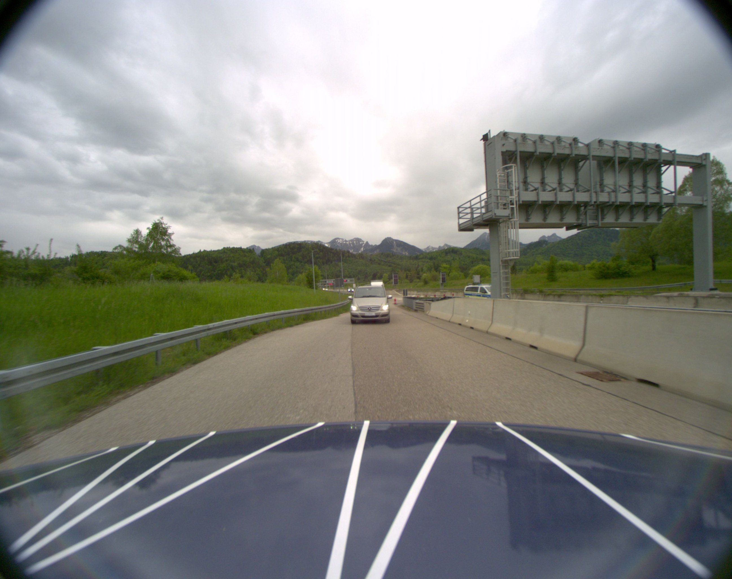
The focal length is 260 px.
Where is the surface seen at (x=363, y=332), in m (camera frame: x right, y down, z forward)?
(-0.15, 1.60, 10.33)

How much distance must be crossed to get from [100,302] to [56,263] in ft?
23.2

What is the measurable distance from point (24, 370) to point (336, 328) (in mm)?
8385

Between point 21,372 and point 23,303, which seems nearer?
point 21,372

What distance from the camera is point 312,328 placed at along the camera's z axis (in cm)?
1165

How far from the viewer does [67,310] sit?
6.66 metres

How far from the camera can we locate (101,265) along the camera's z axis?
46.0 feet

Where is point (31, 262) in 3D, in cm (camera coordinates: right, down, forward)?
(-1473, -130, 1127)

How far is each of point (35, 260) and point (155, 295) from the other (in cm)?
519

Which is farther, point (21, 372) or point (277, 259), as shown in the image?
point (277, 259)

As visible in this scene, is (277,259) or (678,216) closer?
(678,216)

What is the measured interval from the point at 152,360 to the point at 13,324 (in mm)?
3296

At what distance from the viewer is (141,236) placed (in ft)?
126

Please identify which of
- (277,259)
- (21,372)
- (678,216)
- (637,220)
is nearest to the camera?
(21,372)

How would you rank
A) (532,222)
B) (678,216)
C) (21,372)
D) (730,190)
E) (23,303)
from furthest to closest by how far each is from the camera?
1. (678,216)
2. (730,190)
3. (532,222)
4. (23,303)
5. (21,372)

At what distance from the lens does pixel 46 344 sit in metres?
5.07

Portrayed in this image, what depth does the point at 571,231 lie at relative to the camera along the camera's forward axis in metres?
15.6

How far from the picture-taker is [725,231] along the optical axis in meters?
31.0

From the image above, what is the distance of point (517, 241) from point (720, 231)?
41.3m

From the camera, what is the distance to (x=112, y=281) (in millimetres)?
14562

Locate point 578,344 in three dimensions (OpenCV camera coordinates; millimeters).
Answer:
(4311, 1055, 5252)

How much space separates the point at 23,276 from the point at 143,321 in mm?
8499

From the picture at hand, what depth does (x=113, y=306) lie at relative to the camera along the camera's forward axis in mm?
7900
